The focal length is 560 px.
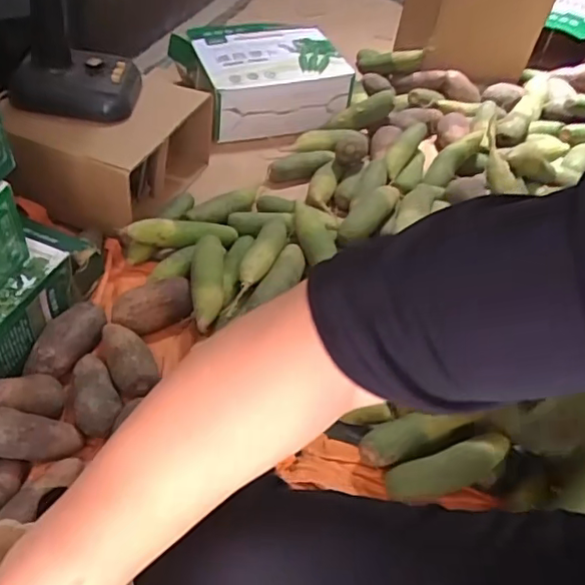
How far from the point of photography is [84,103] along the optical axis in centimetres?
112.0

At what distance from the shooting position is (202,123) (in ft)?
4.248

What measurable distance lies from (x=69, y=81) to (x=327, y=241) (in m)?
0.616

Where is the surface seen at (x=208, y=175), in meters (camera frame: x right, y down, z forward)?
(-0.215, -0.289, 1.413)

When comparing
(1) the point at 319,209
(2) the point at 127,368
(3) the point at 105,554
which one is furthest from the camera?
(1) the point at 319,209

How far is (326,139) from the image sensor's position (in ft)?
4.743

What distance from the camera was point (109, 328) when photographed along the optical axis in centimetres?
88.9

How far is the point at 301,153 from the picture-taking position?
1.389 metres

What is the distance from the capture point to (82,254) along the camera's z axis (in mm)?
949

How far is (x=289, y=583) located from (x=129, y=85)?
1098 mm

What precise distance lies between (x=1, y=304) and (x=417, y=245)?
2.338 feet

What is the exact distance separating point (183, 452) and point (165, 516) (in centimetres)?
3.0

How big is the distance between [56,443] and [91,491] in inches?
22.07

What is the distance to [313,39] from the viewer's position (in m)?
1.581

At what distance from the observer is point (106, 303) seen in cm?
100.9

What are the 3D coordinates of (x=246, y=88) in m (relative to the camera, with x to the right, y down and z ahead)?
(-0.117, -0.486, 1.387)

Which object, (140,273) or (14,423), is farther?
(140,273)

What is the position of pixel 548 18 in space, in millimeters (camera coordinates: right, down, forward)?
(729, -791, 1836)

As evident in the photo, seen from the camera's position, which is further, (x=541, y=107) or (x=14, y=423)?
(x=541, y=107)

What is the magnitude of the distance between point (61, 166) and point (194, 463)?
951 mm

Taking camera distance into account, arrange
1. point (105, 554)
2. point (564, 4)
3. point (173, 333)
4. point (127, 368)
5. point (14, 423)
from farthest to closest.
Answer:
point (564, 4), point (173, 333), point (127, 368), point (14, 423), point (105, 554)

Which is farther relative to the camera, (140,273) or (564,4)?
(564,4)

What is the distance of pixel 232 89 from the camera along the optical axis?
1366 millimetres
